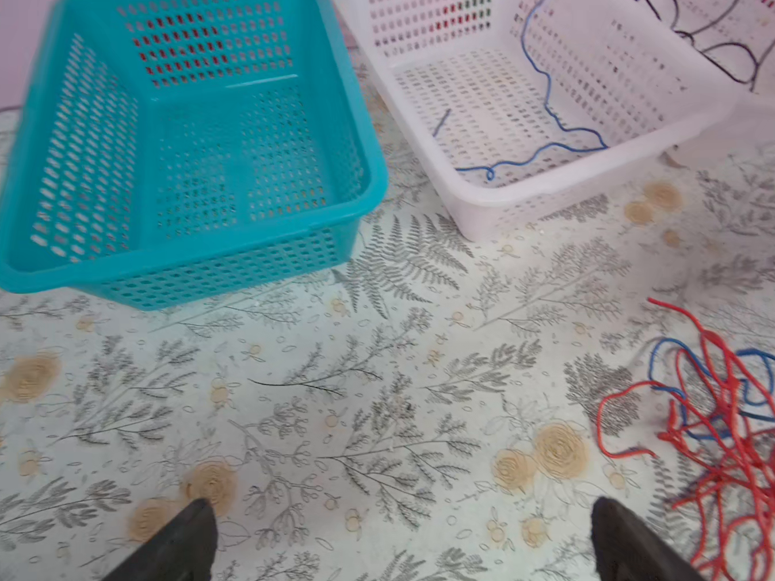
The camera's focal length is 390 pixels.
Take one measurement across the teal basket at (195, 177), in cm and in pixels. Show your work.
Real size ≈ 26.0 cm
Edge pixels: (9, 164), (366, 112)
Size in pixels = √((366 − 9)² + (164 − 112)²) = 361 px
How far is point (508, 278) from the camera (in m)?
0.362
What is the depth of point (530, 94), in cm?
47.2
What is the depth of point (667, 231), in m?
0.389
